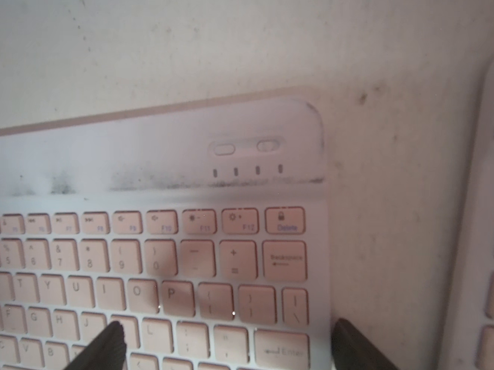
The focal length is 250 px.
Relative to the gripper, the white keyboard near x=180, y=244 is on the left.
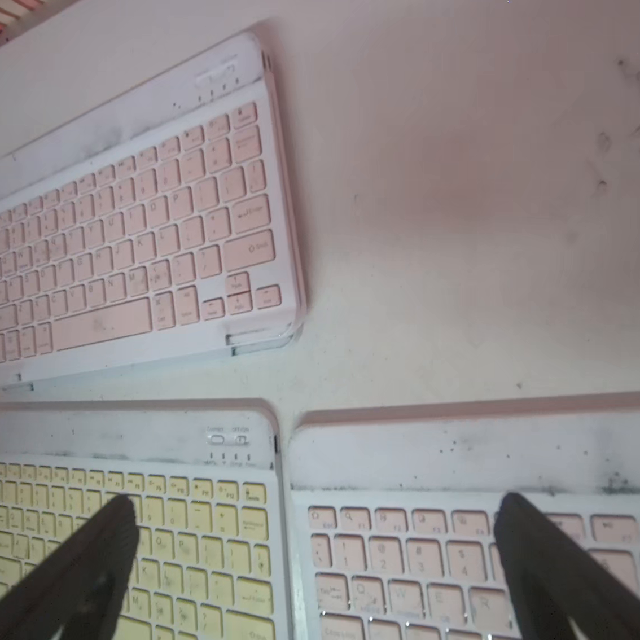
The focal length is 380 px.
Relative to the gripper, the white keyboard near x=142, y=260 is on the left.
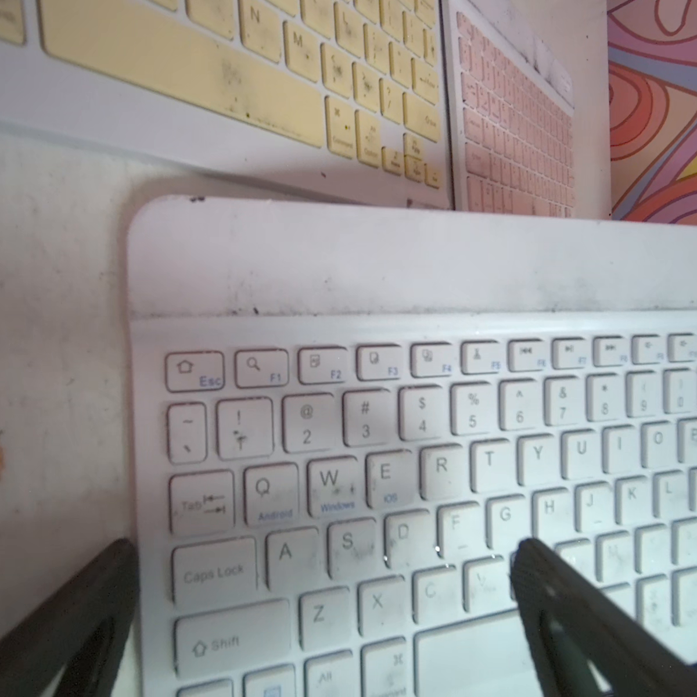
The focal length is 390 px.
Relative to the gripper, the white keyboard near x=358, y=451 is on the right.
